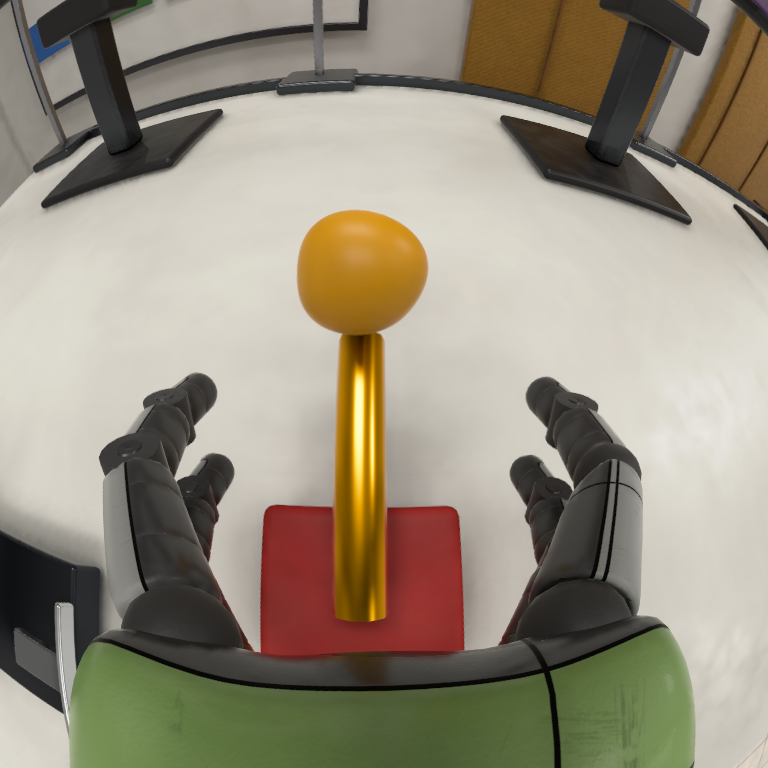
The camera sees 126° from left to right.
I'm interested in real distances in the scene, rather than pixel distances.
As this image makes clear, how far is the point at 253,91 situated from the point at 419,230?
721mm

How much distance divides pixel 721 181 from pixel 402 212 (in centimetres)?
132.2

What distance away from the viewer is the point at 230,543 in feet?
0.591

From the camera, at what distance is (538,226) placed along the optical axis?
34.2 cm

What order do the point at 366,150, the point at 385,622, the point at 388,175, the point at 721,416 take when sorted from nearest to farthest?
the point at 385,622 → the point at 721,416 → the point at 388,175 → the point at 366,150

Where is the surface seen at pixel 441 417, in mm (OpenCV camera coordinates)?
(38, 22, 227)

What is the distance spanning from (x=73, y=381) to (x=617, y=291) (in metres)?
0.539

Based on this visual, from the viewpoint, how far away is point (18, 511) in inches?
6.38

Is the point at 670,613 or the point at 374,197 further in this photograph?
the point at 374,197

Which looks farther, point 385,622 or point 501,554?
point 501,554

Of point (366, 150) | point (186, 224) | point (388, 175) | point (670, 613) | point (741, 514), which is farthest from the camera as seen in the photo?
point (366, 150)

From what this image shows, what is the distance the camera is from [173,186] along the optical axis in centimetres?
36.8

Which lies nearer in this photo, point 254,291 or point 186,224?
point 254,291

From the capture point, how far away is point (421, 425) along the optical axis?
0.223 m

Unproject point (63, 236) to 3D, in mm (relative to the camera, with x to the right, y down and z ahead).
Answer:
(-480, -221, 329)

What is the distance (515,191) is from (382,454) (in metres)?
0.409

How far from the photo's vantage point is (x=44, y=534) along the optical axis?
0.523 ft

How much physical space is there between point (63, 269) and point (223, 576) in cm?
42.7

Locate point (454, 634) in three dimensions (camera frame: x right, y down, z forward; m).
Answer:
(0.030, 0.106, 0.119)

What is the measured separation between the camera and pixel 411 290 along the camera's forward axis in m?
0.113

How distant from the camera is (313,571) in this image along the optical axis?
0.130m

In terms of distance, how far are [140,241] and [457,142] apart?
1.542ft

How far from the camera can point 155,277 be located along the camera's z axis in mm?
281
